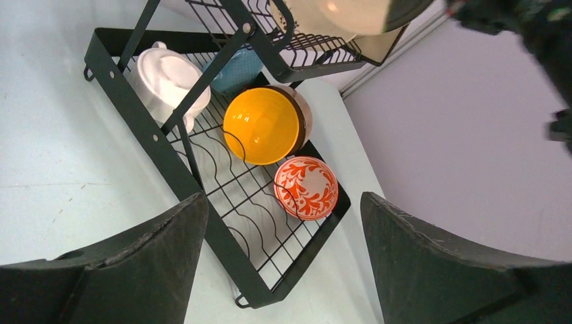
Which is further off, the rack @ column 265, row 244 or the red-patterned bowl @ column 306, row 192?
the red-patterned bowl

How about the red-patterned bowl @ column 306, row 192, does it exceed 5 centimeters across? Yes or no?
yes

